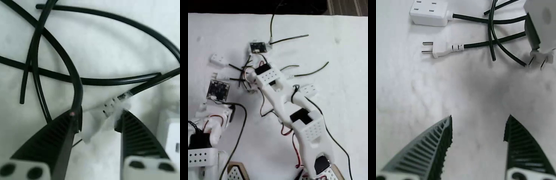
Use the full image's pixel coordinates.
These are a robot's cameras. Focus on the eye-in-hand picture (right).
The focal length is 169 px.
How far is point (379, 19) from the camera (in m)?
0.260
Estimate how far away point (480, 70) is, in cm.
19.7
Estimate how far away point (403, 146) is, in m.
0.189
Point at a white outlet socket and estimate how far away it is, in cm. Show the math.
Pixel: (428, 8)
Edge pixels: (409, 13), (447, 13)
Apparent size = 447 - 409 = 38 px
Actual size ≈ 4.9 cm
Depth = focal length * actual size / apparent size = 169 * 4.9 / 38 = 21.8 cm
